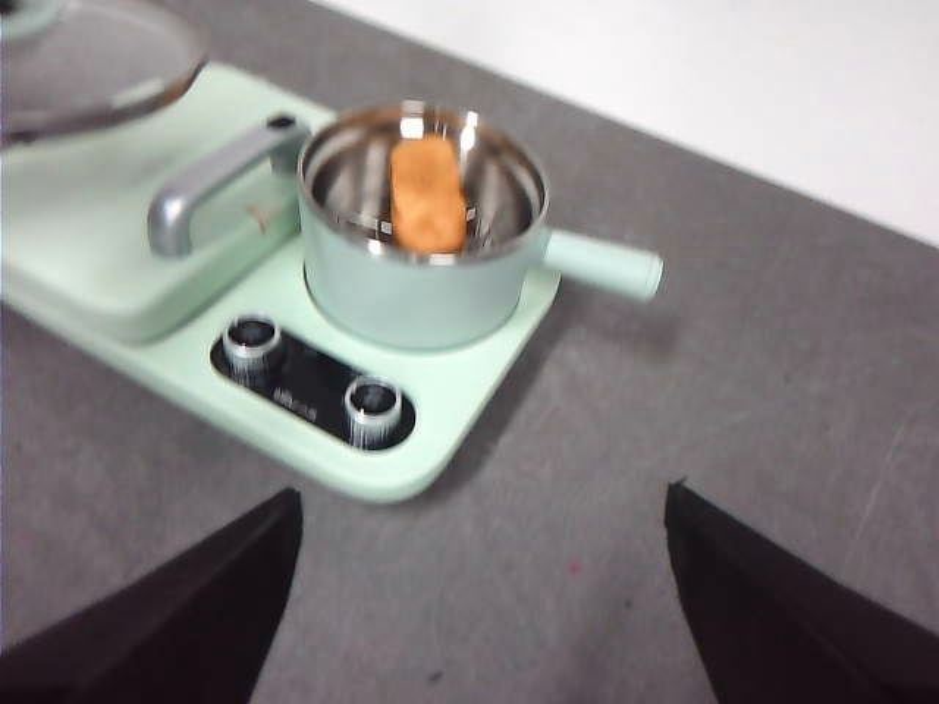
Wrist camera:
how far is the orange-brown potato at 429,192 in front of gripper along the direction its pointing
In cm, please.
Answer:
Roughly 31.3 cm
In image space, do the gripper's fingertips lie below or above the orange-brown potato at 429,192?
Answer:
Below
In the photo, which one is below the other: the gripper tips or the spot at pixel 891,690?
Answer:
The spot at pixel 891,690
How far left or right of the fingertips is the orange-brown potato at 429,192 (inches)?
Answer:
Left: 1.3 in
